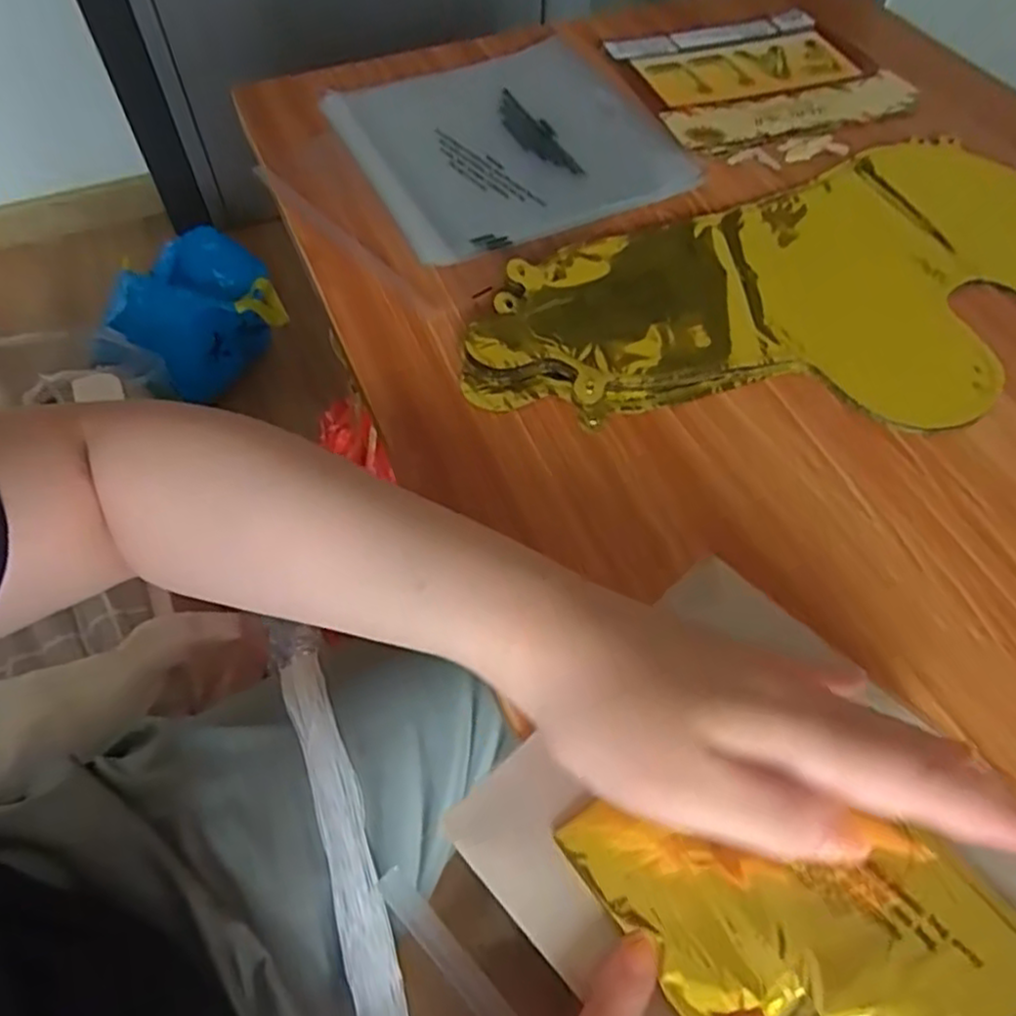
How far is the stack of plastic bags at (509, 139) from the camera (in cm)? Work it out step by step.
Opposite edges: (322, 100), (698, 182)
Physical span ≈ 26.6 cm
Span in the image = sqrt((698 - 322)^2 + (182 - 100)^2) = 385 px
Focal length ≈ 710 px
Distance = focal length * physical span / span in the image = 710 * 26.6 / 385 = 49.1 cm
